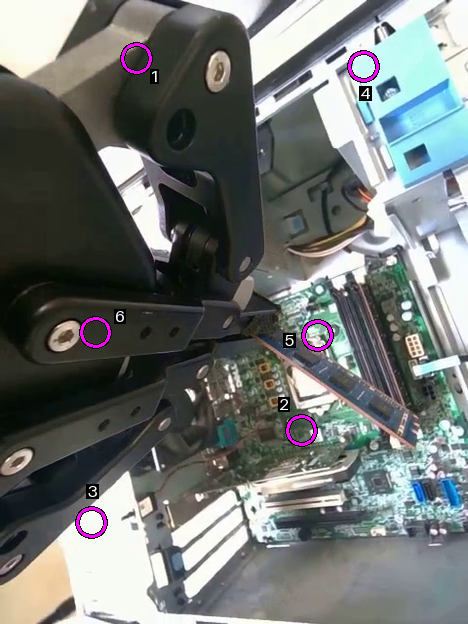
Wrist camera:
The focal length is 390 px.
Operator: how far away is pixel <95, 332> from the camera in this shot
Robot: 0.068 m
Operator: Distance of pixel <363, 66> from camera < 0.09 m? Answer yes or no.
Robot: no
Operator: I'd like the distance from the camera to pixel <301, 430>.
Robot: 0.397 m
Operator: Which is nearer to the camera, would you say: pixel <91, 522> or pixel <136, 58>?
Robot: pixel <136, 58>
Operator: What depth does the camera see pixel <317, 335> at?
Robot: 0.385 m
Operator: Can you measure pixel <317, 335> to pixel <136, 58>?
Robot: 0.342 m
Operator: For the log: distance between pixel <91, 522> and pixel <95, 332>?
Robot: 0.633 m
